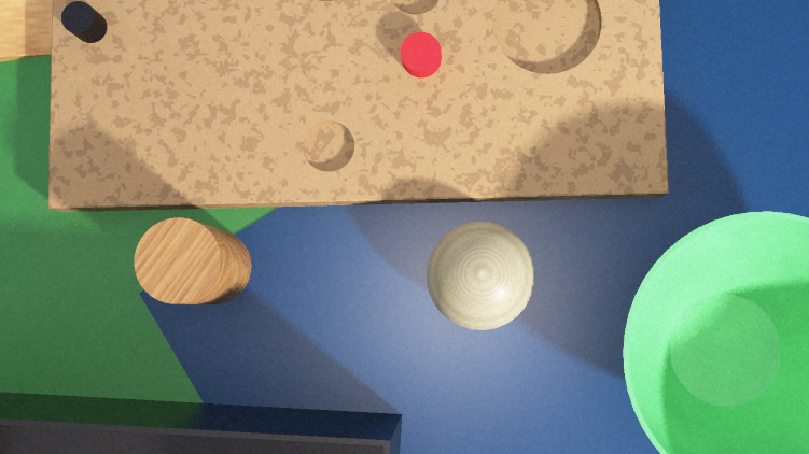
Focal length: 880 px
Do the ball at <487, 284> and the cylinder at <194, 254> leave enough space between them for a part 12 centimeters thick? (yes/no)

no

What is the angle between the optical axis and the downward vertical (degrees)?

around 6 degrees

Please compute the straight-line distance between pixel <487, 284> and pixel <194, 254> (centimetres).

around 9 centimeters

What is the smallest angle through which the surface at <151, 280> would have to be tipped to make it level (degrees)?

around 0 degrees

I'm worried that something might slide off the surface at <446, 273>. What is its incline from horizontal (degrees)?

around 39 degrees

